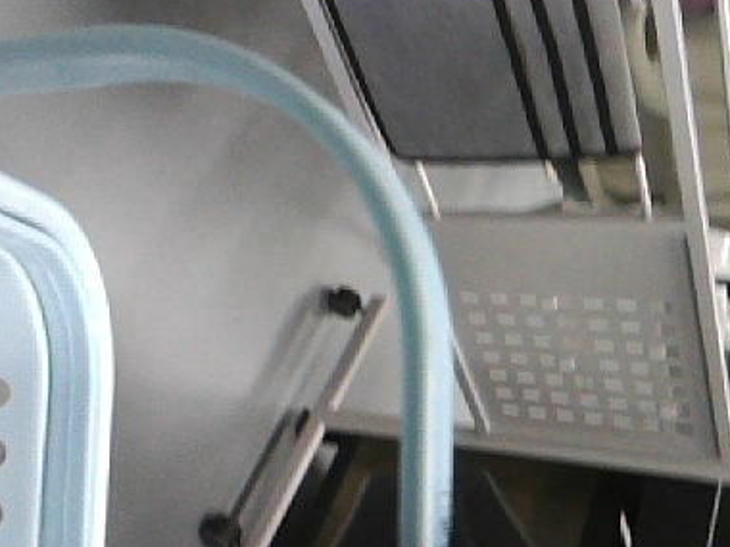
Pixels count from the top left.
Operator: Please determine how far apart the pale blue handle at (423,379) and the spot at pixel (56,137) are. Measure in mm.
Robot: ~1172 mm
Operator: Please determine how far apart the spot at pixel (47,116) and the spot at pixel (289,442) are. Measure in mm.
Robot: ~691 mm
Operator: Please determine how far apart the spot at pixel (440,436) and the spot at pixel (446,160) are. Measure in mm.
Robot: ~939 mm
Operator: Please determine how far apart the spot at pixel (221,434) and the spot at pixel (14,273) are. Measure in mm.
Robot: ~1244 mm
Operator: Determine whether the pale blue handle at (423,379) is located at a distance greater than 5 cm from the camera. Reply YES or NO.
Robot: YES
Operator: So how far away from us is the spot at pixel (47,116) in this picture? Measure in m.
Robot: ~1.176 m
